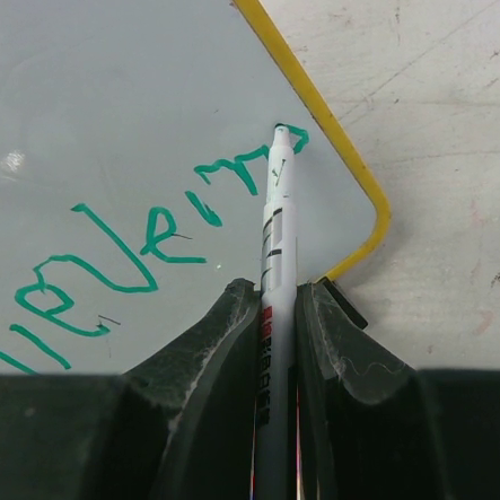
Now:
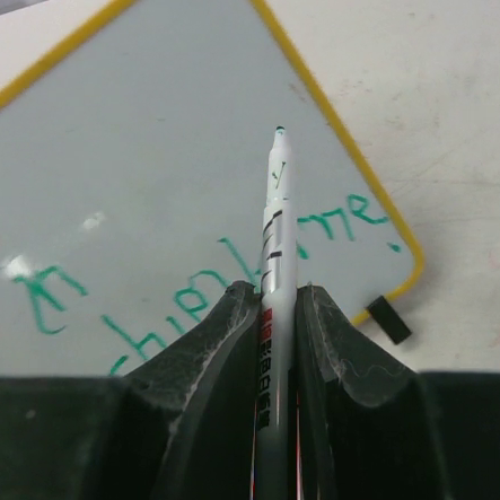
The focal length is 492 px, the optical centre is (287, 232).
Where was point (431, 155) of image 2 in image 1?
[391, 63]
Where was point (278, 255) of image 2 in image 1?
moved
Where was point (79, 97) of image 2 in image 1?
out of view
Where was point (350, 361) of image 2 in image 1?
on the gripper
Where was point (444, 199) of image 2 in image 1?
[409, 126]
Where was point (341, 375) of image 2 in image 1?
on the gripper
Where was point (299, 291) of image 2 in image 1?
on the gripper
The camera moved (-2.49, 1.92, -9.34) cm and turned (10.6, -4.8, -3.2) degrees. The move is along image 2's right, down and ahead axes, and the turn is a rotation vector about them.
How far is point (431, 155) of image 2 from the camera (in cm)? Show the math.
In image 1: (391, 63)
Lens distortion: small
With the camera's turn undone = (391, 63) rotated by (-10.6, 4.8, 3.2) degrees = (436, 164)
Shift in y = 164 − 155 = 9 px, too small to triangulate
Depth ≈ 34.8 cm
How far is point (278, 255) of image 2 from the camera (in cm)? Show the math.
In image 1: it moved, so can't triangulate
Depth ≈ 13.7 cm
